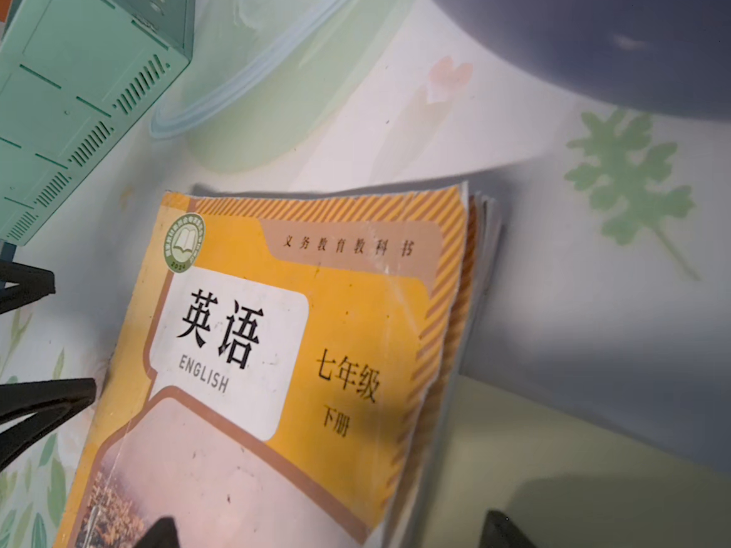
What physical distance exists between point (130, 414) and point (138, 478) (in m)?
0.03

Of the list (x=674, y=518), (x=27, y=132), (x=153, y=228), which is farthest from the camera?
(x=27, y=132)

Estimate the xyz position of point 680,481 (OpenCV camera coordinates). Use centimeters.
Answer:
(6.2, 3.9, 9.1)

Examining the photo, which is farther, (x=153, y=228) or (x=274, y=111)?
(x=153, y=228)

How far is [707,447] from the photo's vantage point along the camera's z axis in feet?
0.30

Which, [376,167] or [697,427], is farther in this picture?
[376,167]

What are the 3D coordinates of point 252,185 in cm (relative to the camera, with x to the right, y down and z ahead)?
(-5.6, -4.0, 20.0)

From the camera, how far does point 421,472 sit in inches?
4.43

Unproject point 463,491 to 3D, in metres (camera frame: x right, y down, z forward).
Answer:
(0.024, 0.052, 0.111)

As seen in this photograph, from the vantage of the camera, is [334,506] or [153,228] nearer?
[334,506]

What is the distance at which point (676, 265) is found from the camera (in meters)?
0.10

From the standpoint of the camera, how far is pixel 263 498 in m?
0.14

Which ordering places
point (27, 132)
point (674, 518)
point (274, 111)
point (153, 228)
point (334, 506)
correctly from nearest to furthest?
1. point (674, 518)
2. point (334, 506)
3. point (274, 111)
4. point (153, 228)
5. point (27, 132)

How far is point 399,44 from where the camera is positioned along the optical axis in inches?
6.67

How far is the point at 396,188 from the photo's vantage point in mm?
150

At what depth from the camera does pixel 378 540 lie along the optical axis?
0.369 feet

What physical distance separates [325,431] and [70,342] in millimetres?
255

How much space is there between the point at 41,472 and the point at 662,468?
0.34 metres

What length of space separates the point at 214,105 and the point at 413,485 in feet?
0.74

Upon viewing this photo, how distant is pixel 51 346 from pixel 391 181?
310 mm

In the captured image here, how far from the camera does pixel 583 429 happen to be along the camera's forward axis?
0.10m

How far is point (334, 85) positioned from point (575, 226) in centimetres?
11.6

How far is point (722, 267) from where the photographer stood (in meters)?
0.10
